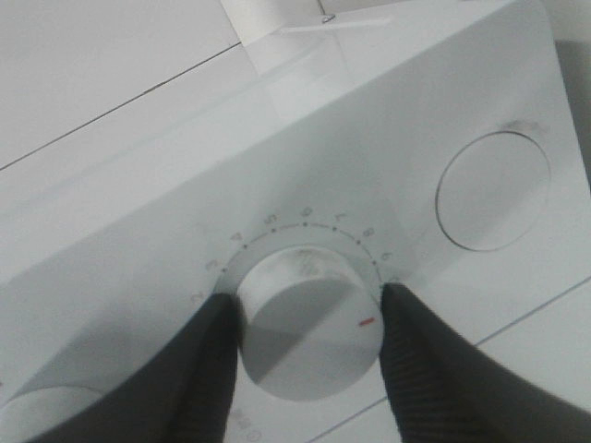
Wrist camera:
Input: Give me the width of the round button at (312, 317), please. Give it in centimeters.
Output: 3.3 cm.
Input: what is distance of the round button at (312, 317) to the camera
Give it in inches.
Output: 4.3 in.
